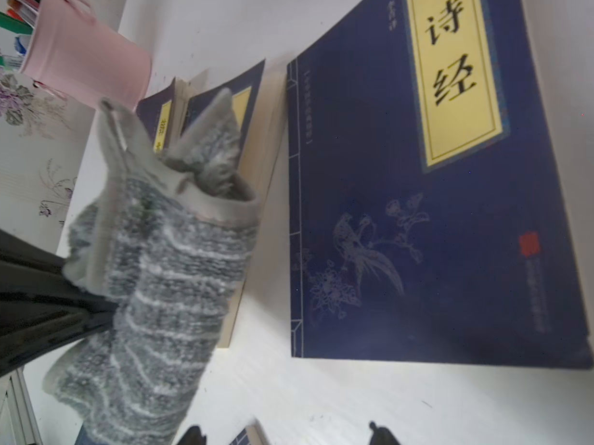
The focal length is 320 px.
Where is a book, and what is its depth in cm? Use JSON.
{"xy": [416, 224], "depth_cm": 14.3}
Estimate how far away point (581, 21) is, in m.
0.127
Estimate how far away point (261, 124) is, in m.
0.230
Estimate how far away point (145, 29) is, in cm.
44.2
